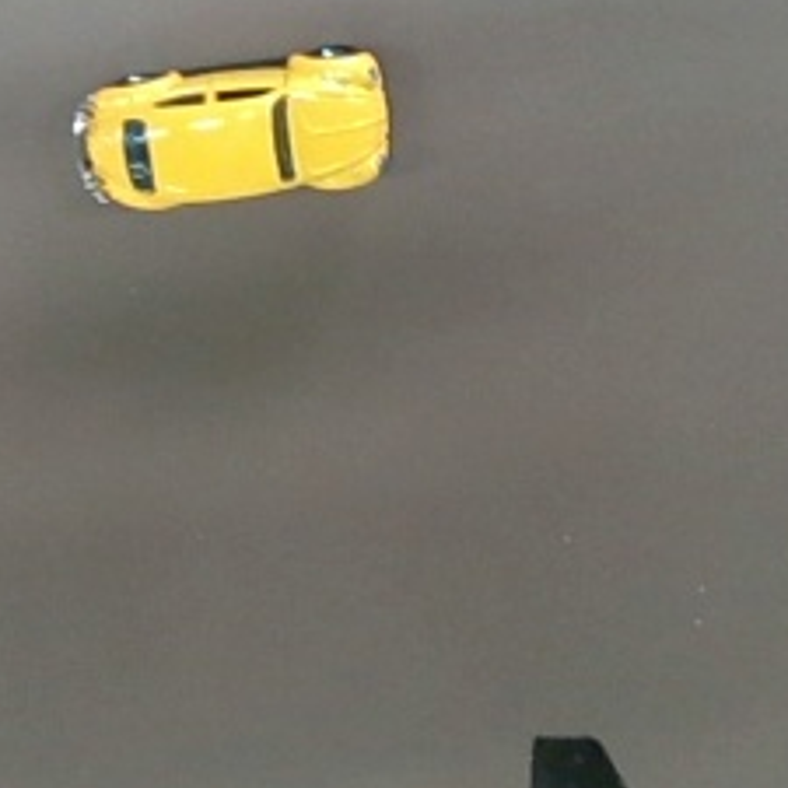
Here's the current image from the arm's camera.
How much length does the yellow beetle car have? No need to be exact.
11 cm
How far away does the yellow beetle car sit from the point where this was shot? No need to be exact.
46 cm
How wide is the yellow beetle car from the gripper's point of view? No need to be exact.
5 cm
